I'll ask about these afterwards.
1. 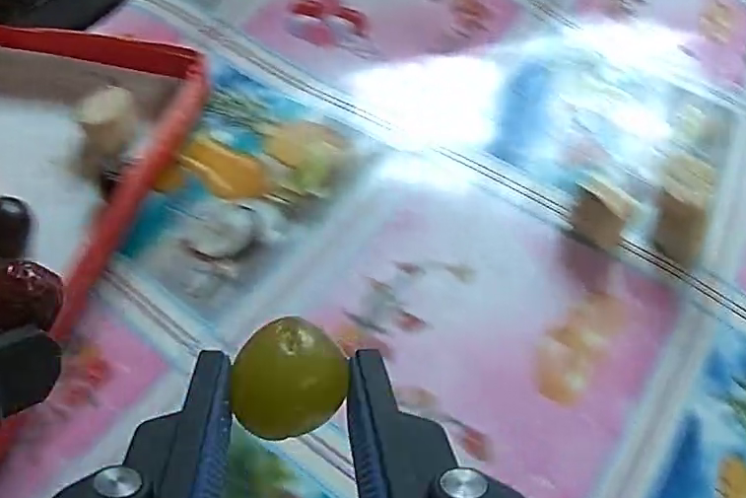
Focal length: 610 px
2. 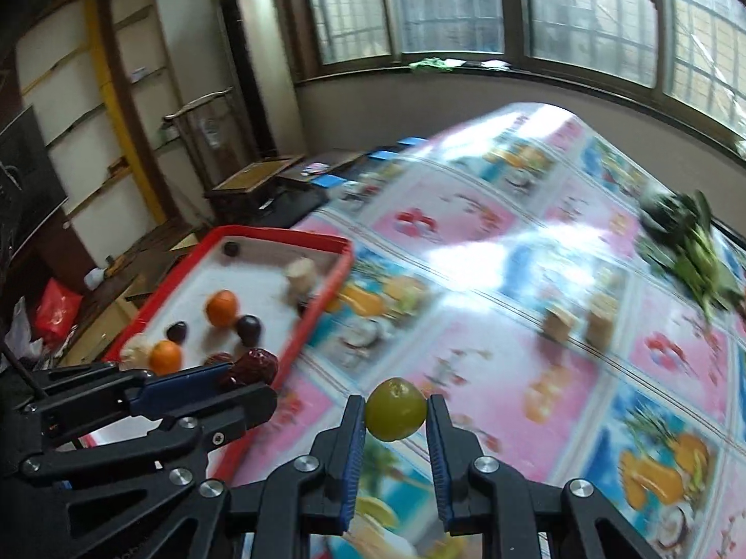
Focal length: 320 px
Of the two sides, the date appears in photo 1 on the left.
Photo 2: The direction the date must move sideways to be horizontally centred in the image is right.
